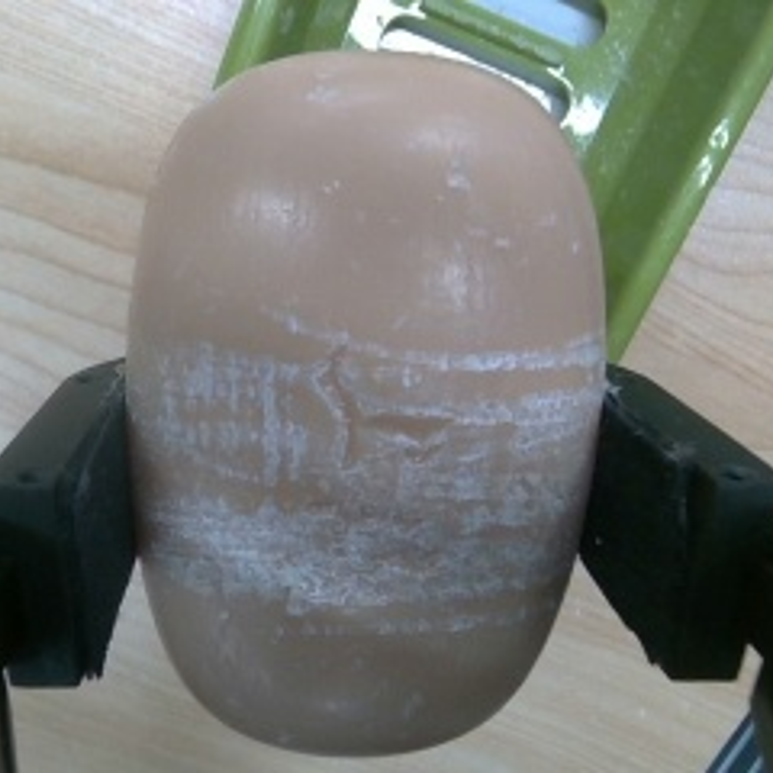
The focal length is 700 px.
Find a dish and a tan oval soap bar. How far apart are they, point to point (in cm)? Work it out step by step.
Dish: at (661, 146), depth ≈ 14.8 cm
Tan oval soap bar: at (362, 400), depth ≈ 6.7 cm
Offset across the image ≈ 8.7 cm
Depth offset = 14.8 − 6.7 = 8.1 cm
Straight-line distance = √(offset across the image² + depth offset²) = √(8.7² + 8.1²) = 11.9 cm
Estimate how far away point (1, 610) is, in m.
0.066
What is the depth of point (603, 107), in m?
0.152
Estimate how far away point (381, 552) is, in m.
0.074
